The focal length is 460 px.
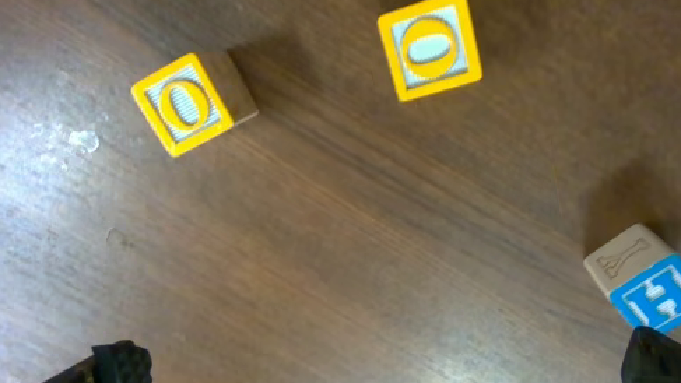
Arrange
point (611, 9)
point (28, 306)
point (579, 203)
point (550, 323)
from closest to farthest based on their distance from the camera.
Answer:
point (611, 9) < point (579, 203) < point (550, 323) < point (28, 306)

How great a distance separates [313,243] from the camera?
0.22 m

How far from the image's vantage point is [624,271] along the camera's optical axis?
0.17 metres

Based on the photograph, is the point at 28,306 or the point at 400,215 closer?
the point at 400,215

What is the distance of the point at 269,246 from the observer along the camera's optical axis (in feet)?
0.74

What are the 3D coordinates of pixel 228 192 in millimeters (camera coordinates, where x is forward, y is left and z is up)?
(219, 52, 0)

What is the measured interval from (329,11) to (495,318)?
0.526 feet

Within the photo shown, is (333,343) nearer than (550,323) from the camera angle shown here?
No

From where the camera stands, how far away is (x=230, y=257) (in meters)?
0.23

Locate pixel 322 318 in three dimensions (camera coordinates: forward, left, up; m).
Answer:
(0.233, 0.009, -0.065)

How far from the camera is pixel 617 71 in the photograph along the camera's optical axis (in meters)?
0.17

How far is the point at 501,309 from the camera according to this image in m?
0.21

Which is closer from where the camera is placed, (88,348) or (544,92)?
(544,92)

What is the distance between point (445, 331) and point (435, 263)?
39mm

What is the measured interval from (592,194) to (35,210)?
0.882 feet

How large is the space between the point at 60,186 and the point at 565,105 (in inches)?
9.38

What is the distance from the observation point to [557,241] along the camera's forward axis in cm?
20.0

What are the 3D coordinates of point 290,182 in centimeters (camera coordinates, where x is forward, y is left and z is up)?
(21.2, 2.3, 0.4)

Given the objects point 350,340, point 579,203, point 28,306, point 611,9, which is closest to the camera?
point 611,9

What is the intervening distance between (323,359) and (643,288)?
15.6 cm

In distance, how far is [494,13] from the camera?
0.575 ft

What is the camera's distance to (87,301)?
25.4 centimetres

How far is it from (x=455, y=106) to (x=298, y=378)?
16.6cm
